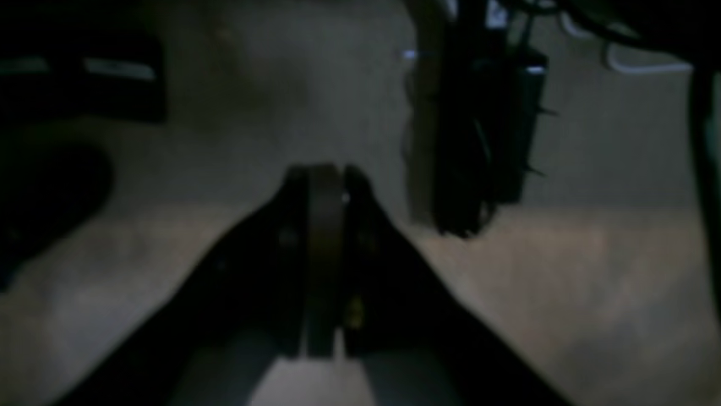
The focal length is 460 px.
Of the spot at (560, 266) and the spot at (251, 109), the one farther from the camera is the spot at (560, 266).
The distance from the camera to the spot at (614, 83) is 68 cm.
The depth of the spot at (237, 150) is 70 cm.
